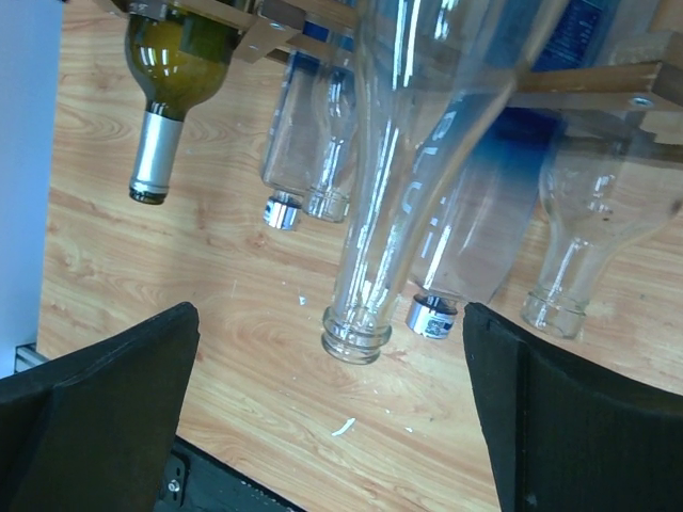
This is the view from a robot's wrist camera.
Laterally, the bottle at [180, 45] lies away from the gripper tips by eleven centimetres to the left.
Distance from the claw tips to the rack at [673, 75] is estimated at thirteen centimetres.
